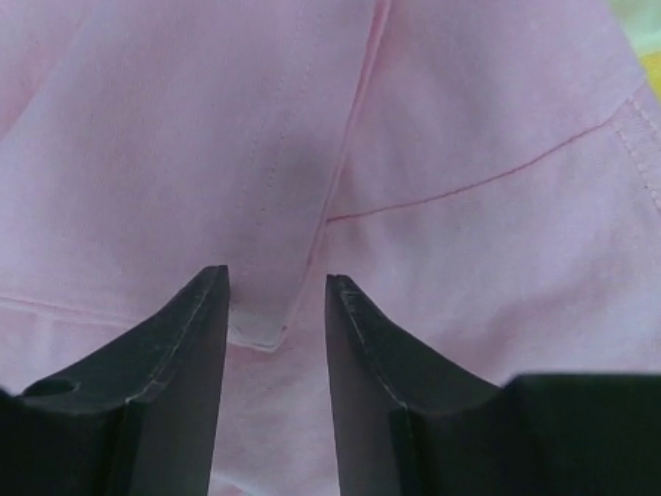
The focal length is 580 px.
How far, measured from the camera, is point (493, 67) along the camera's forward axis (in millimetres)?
137

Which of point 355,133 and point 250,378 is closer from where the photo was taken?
point 355,133

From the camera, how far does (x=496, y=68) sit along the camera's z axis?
13.7 centimetres

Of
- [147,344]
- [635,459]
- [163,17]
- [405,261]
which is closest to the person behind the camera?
[635,459]

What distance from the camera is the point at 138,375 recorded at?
81mm

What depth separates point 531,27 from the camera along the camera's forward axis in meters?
0.134

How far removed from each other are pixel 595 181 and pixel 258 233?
83mm

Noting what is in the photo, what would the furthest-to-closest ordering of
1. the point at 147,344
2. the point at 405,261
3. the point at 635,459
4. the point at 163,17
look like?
the point at 405,261 → the point at 163,17 → the point at 147,344 → the point at 635,459

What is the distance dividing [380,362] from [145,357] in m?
0.036

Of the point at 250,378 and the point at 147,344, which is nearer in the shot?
the point at 147,344

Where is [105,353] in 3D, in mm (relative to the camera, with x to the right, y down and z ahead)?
(-36, 17, 90)

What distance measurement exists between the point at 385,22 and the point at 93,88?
7.5cm

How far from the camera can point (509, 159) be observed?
14.1 centimetres

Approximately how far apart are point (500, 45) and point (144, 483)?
119 millimetres

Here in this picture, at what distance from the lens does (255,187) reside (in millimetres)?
150

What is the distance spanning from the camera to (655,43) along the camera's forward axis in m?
0.148

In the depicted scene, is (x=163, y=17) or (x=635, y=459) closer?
(x=635, y=459)

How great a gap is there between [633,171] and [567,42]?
0.109 feet

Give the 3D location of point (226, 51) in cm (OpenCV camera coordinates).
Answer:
(-2.6, -5.0, 14.3)

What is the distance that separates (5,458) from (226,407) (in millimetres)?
137

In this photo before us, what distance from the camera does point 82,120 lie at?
142mm

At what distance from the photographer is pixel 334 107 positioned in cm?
14.5

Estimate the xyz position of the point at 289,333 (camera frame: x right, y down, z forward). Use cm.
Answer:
(-1.2, 2.4, 16.6)
